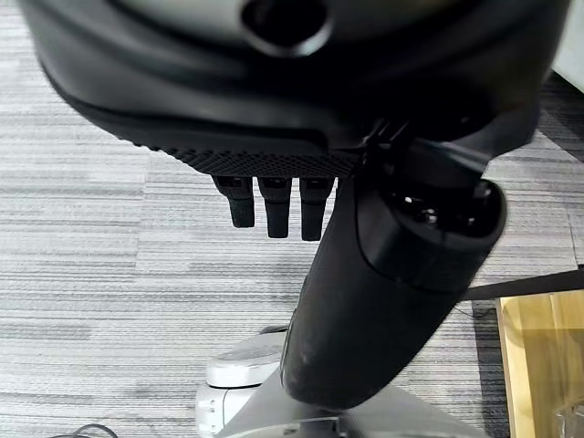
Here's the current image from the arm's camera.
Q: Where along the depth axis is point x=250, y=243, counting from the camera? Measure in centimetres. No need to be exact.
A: It's 59cm away.
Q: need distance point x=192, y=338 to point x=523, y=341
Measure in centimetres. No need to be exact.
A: 59cm
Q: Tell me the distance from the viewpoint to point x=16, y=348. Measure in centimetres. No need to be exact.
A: It's roughly 55cm from the lens.
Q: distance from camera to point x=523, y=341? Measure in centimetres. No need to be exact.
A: That's 46cm.
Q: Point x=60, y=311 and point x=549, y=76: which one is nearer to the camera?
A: Point x=60, y=311 is nearer the lens.
